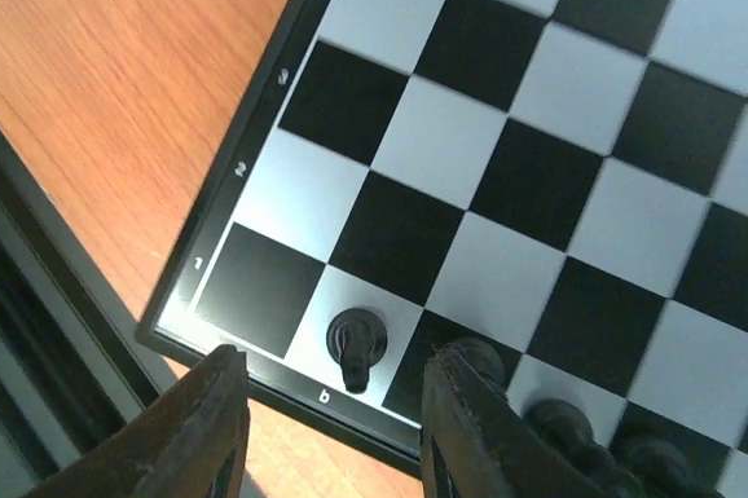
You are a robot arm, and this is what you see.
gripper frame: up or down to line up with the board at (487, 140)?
Up.
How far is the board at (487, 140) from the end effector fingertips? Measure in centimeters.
~8.9 cm.
